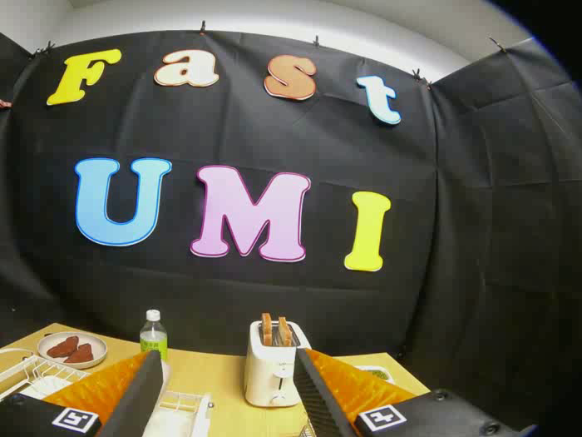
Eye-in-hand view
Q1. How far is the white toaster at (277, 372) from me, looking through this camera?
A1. 42.4 centimetres

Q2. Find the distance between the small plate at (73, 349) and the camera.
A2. 44.7 centimetres

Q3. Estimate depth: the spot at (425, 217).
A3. 101.9 centimetres

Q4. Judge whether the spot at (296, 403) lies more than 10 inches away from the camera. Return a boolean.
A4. true

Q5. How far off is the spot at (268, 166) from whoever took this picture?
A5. 83.9 centimetres

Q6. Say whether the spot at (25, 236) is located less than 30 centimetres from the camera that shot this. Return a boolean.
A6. false

